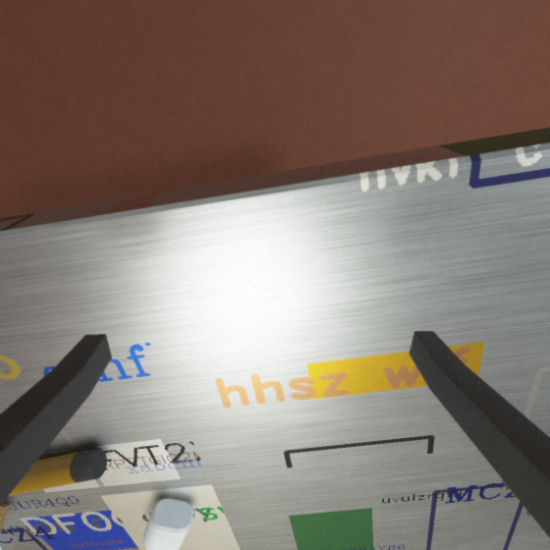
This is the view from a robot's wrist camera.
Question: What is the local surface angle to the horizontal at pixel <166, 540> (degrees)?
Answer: 0 deg

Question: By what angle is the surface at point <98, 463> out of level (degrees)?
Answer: 90 deg

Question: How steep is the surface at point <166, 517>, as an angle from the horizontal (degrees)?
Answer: 90 deg

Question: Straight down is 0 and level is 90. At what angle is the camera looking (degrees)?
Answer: 29 deg

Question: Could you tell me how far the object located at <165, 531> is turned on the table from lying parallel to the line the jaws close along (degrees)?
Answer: 71 deg

